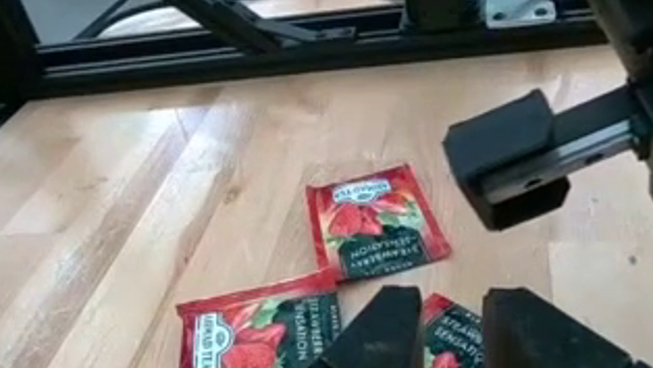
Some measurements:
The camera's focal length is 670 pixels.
The width across the red tea sachet located at 379,238 works out to 2.4 inches.
In this image, the depth of the red tea sachet located at 379,238 is roughly 13.4 inches.
